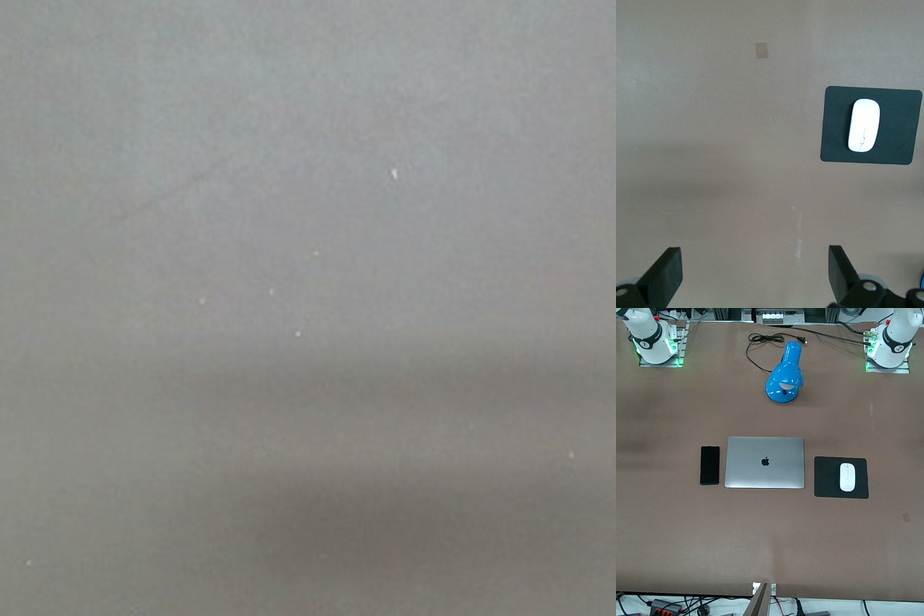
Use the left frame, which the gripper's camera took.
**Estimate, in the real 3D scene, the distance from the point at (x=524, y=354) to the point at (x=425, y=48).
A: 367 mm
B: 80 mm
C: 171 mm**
C

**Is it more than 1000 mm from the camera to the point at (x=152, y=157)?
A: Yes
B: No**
B

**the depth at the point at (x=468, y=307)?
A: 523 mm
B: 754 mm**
A

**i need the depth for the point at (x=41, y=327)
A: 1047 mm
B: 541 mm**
B

